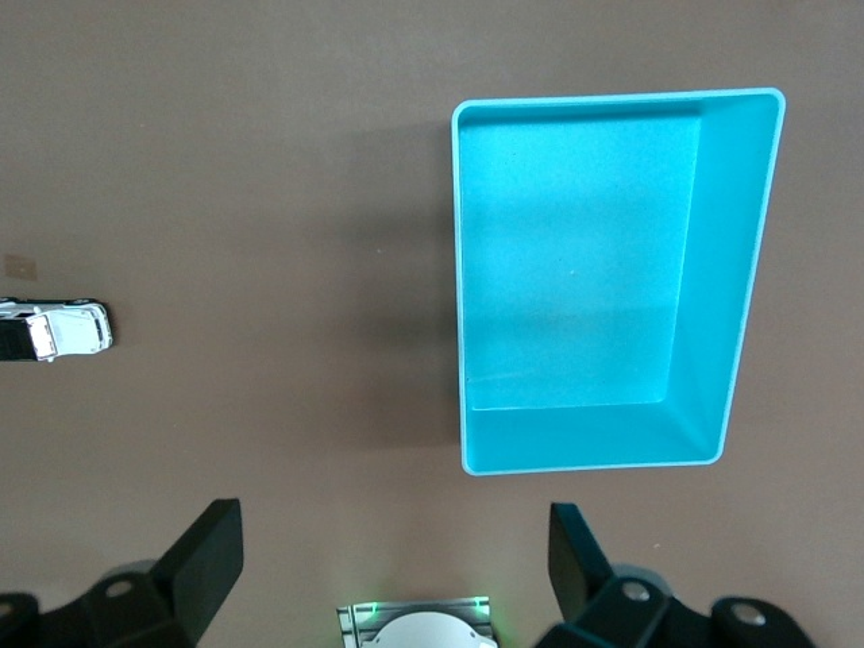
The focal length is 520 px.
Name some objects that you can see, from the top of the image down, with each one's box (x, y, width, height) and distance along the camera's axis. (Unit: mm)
- blue plastic bin: [452, 89, 332, 386]; 507 mm
- white toy car: [0, 297, 112, 65]; 488 mm

